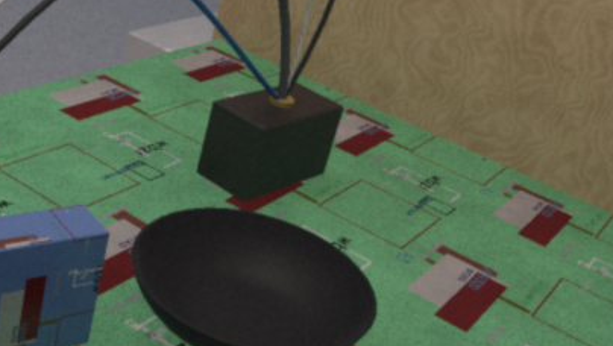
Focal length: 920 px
### For the bowl at (252, 287) and pixel (583, 232), which is farther from the camera?
pixel (583, 232)

### Distance of pixel (140, 113) from the lens, in inches? Digits only.
37.0

### From where the camera stands, is pixel (125, 317) or pixel (94, 113) closer?
pixel (125, 317)

### Which is at less depth: pixel (519, 146) or pixel (178, 258)?
pixel (178, 258)

